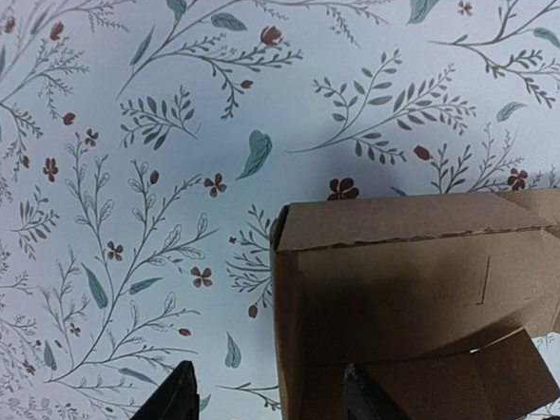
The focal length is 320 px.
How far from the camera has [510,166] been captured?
15.1cm

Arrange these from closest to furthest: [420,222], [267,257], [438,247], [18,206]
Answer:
[420,222], [438,247], [267,257], [18,206]

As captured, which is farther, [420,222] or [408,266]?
[408,266]

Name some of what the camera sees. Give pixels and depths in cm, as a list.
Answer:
- box (415,302): 15.6 cm

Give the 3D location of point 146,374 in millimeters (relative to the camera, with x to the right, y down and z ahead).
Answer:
(-96, 120, 202)

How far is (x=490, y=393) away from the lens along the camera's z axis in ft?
0.422

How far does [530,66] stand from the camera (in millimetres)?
140

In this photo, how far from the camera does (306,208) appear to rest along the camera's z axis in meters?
0.134

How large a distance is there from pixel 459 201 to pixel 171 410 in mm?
135

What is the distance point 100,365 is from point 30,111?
204 mm

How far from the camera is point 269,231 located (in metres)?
0.174

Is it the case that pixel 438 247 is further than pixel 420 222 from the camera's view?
Yes

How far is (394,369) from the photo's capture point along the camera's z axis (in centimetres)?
16.0

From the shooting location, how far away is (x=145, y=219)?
183 mm

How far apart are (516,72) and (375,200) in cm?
12.2

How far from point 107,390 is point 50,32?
286mm

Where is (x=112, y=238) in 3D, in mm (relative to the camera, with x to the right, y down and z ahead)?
(-107, 18, 189)

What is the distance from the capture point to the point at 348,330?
6.49 inches
